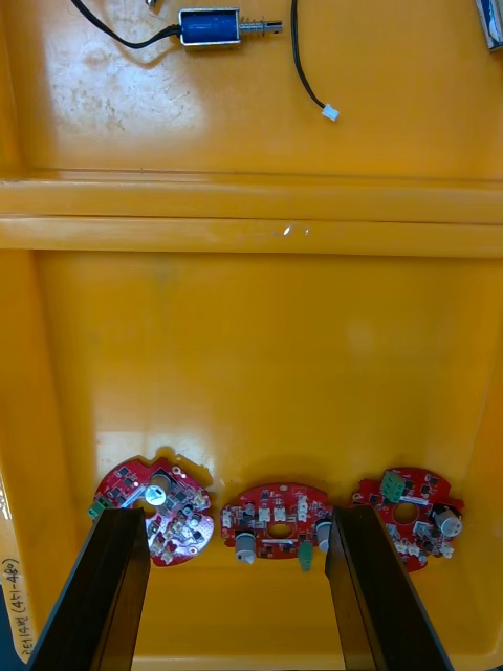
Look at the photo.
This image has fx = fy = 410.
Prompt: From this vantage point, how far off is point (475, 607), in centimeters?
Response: 29.9

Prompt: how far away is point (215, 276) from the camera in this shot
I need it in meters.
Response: 0.256

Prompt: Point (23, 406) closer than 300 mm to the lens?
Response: Yes

